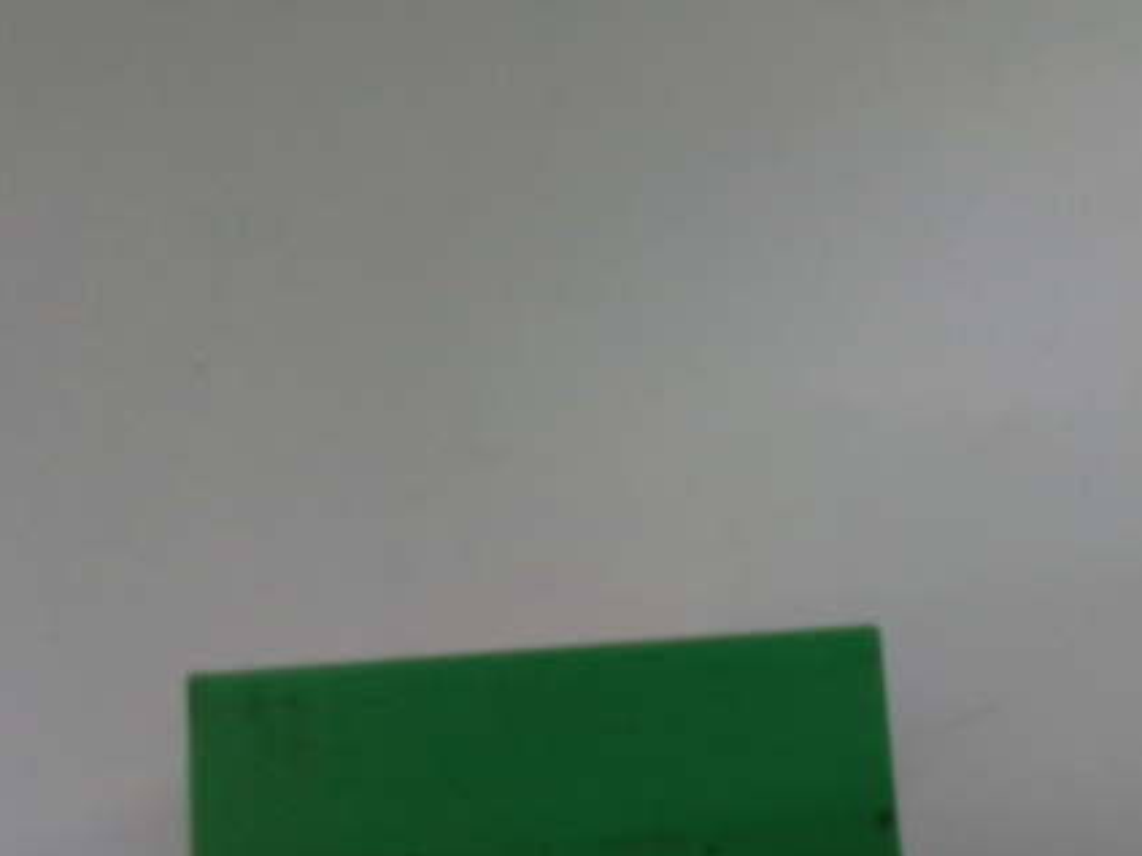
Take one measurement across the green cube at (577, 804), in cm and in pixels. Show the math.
Actual size: about 4.9 cm
Opposite edges: (193, 812), (895, 799)
Size in the image = sqrt((895 - 193)^2 + (812 - 799)^2) = 702 px
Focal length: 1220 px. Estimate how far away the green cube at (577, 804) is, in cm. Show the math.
Depth = focal length * actual size / size in the image = 1220 * 4.9 / 702 = 8.5 cm
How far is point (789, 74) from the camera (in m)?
0.173
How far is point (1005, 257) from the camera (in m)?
0.166
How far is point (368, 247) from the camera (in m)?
0.173
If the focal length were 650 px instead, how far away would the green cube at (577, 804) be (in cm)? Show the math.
Depth = focal length * actual size / size in the image = 650 * 4.9 / 702 = 4.5 cm
